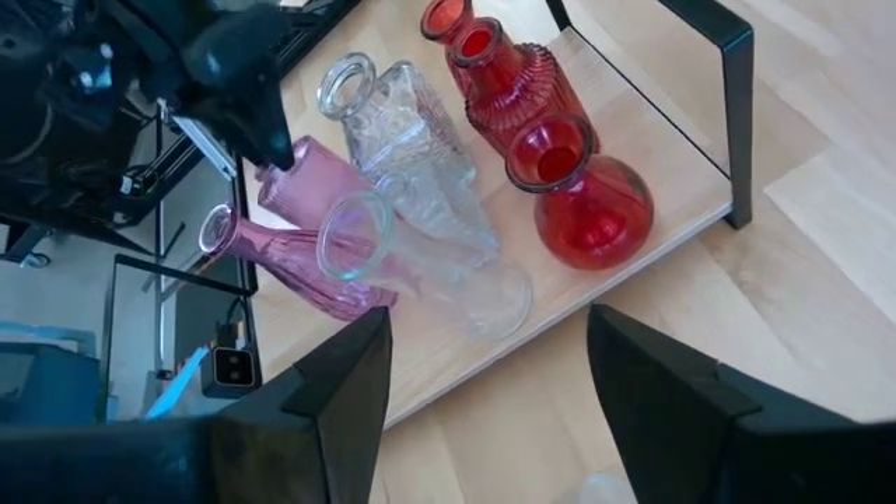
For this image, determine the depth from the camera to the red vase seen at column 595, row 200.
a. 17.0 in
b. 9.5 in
b
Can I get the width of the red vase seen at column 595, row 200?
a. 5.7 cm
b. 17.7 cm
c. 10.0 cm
a
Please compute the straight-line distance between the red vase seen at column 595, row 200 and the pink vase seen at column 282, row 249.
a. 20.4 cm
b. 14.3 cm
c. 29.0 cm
a
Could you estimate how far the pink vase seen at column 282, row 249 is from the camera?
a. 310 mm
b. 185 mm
a
